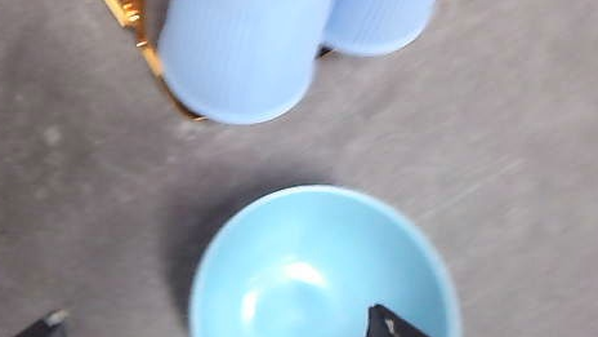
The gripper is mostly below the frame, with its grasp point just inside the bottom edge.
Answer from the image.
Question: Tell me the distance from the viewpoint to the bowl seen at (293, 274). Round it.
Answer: approx. 32 centimetres

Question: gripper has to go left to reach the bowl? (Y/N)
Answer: N

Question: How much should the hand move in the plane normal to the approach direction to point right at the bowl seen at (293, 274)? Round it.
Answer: right: 4 centimetres and down: 9 centimetres

